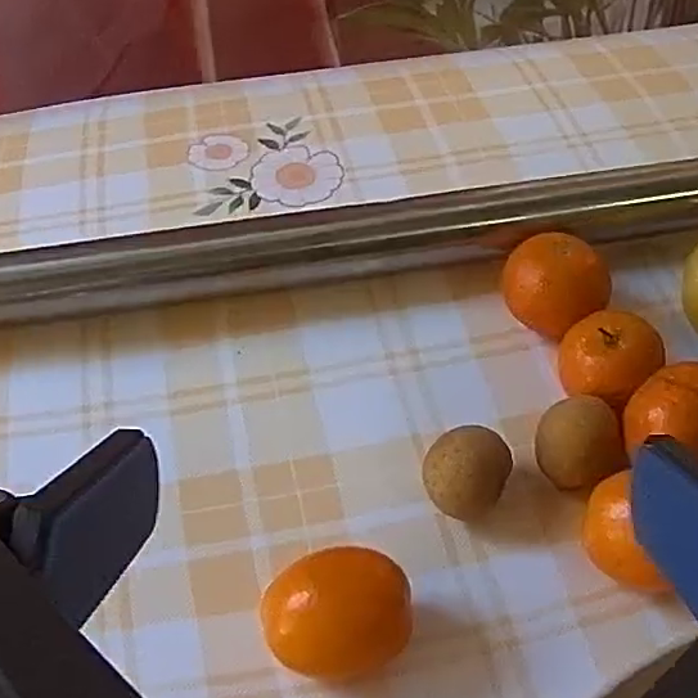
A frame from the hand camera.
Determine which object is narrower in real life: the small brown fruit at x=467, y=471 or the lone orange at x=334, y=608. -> The small brown fruit.
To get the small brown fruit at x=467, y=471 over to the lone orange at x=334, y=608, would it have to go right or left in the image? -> Left.
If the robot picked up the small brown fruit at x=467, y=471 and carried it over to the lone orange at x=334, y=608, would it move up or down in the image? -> Down.
